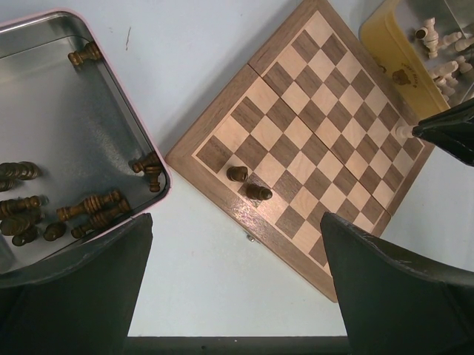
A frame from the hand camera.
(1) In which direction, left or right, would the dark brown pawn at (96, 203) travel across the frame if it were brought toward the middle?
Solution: right
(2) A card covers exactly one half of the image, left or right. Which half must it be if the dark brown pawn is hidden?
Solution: left
